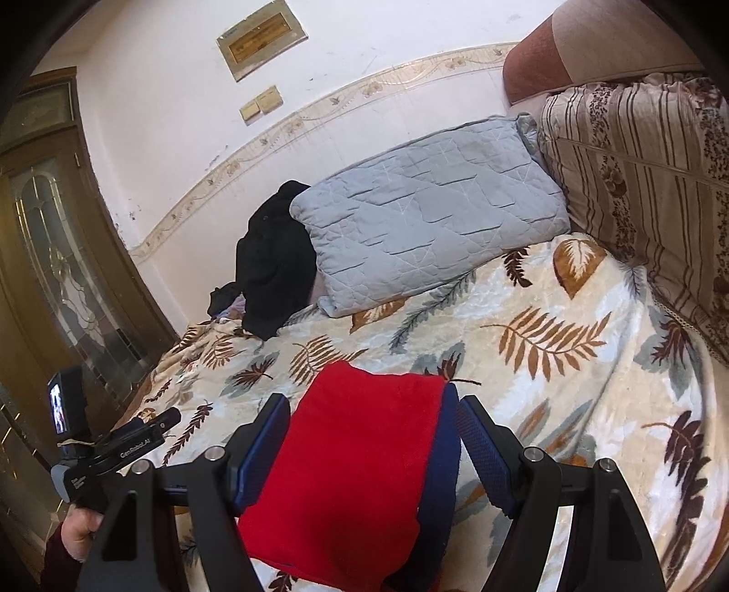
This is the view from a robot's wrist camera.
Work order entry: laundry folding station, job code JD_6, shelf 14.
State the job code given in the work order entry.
The job code is JD_6.
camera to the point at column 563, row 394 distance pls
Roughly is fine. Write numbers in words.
twenty-four centimetres
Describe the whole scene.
A folded red and navy cloth item lies on a leaf-patterned cover, between the dark jaws of a gripper. Behind it are a black cloth, a pale blue-grey quilted item and striped fabric against a white wall with a decorative border. A hand holding a device and a door with glass panels are visible on the left.
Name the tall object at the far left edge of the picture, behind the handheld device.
A door with glass panels
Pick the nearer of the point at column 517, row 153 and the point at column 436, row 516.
the point at column 436, row 516
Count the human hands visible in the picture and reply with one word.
One
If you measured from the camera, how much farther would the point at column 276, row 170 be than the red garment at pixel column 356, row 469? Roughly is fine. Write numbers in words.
sixty-five centimetres
